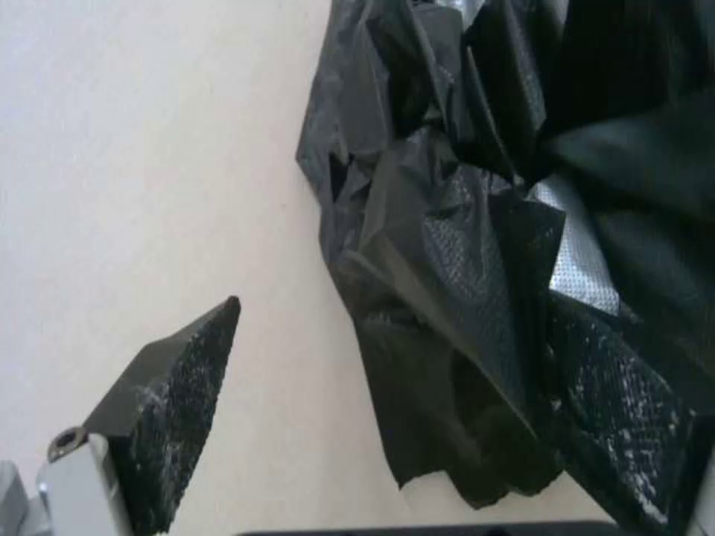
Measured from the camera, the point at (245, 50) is 248 mm away.
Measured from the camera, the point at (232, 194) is 255 mm away.
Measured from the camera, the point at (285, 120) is 257 mm away.
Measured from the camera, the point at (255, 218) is 260 mm away.
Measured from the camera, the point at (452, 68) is 160 mm away.
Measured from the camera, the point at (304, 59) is 259 mm away.
